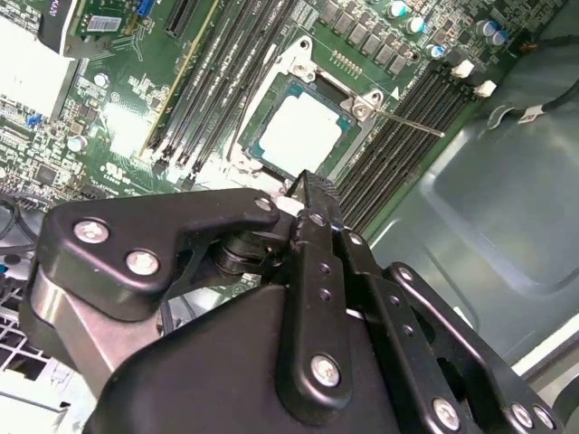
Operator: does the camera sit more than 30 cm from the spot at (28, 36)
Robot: no
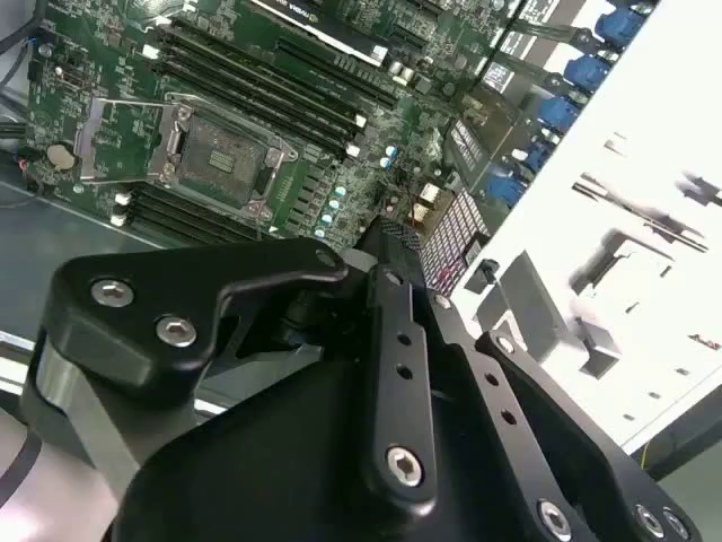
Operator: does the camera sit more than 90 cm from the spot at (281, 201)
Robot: no
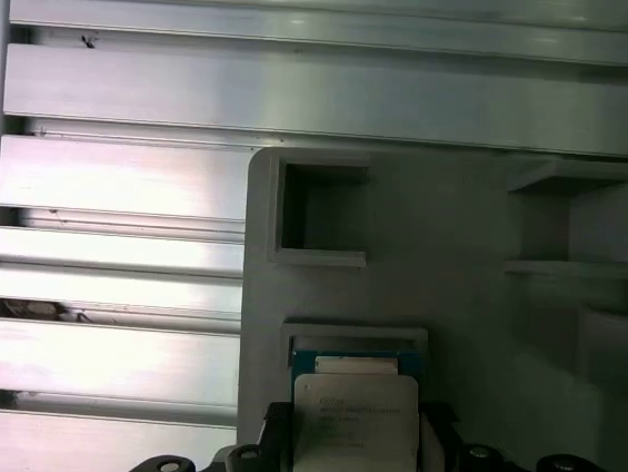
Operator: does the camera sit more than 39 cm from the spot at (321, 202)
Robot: no
